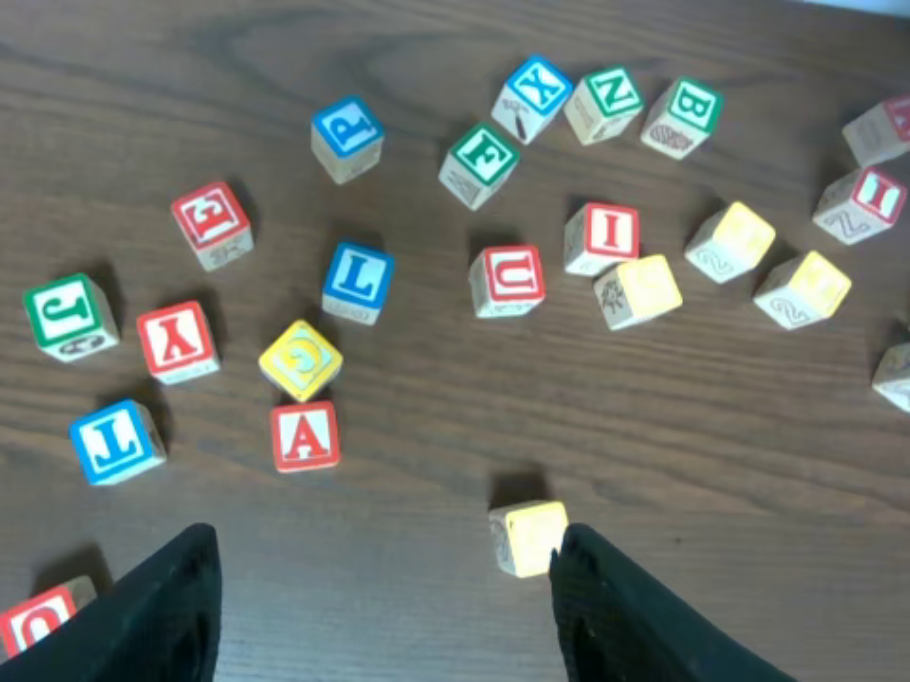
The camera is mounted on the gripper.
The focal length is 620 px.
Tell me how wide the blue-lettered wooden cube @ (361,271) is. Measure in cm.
About 3.0 centimetres.

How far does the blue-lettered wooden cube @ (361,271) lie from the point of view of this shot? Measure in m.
About 0.311 metres.

